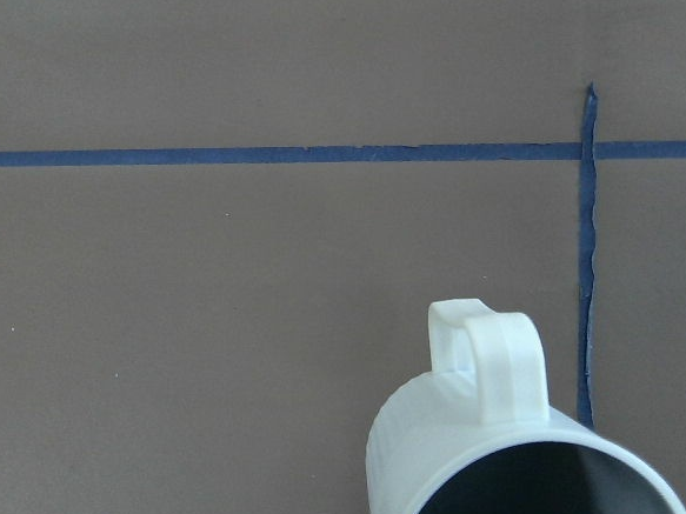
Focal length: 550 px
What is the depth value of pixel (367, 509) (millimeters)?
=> 338
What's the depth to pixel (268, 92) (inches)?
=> 13.6
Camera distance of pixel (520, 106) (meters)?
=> 0.326
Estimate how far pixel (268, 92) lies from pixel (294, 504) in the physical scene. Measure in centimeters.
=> 26.0
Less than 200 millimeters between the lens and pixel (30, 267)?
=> No
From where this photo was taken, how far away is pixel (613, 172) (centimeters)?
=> 32.0
